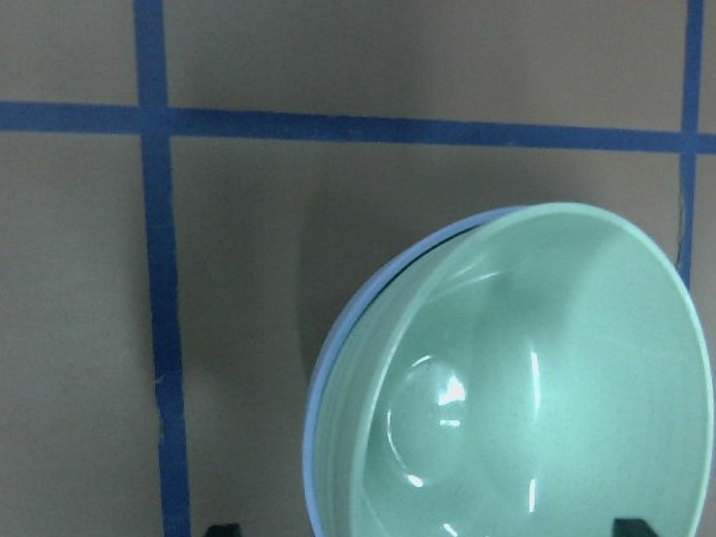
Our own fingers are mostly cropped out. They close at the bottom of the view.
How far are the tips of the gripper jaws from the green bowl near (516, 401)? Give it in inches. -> Distance is 4.6 in.
